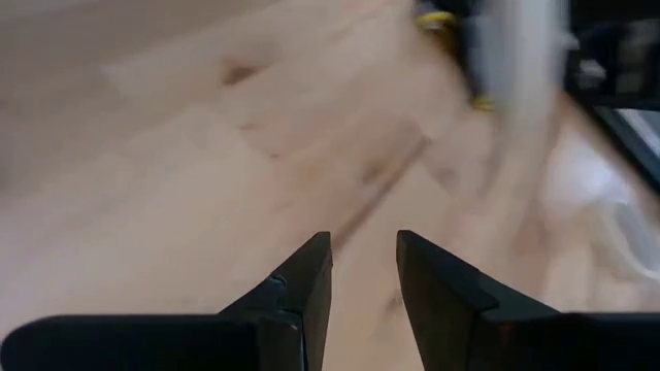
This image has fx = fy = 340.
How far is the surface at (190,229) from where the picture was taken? 18 cm
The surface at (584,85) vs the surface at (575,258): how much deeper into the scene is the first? 14 cm
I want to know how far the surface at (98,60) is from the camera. 19 cm
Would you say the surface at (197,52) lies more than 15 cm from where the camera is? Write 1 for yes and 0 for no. 1
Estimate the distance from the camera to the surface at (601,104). 48 cm
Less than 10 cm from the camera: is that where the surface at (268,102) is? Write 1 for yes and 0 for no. 0
